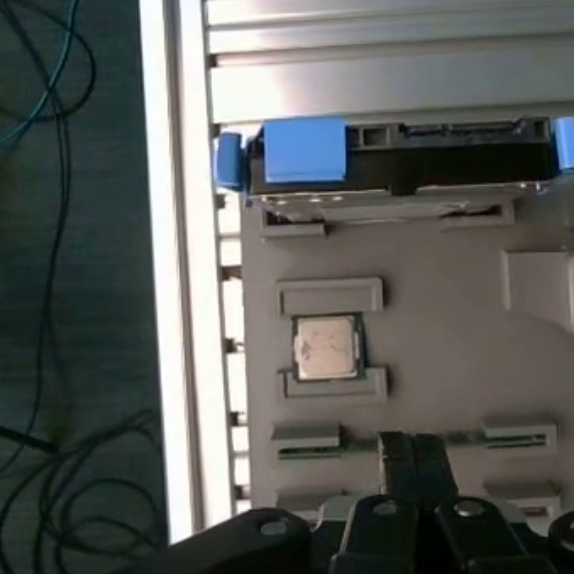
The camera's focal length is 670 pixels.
(1) How far into the scene is the processor chip, counting from the camera? (in centimeters) Leave out the unit.
Solution: 35.3
(2) In the real world, how wide is the processor chip? (in centimeters) Leave out the unit.
Solution: 3.5
